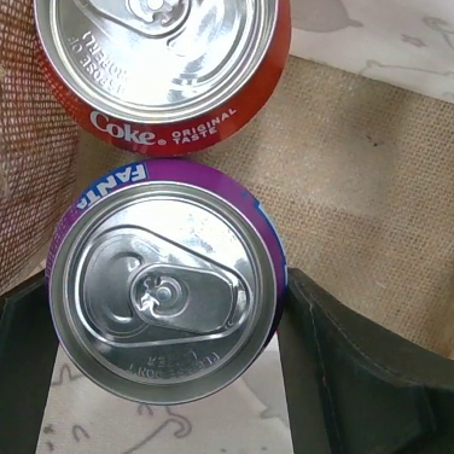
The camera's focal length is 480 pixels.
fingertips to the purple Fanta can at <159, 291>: 0.036m
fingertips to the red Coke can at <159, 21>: 0.077m
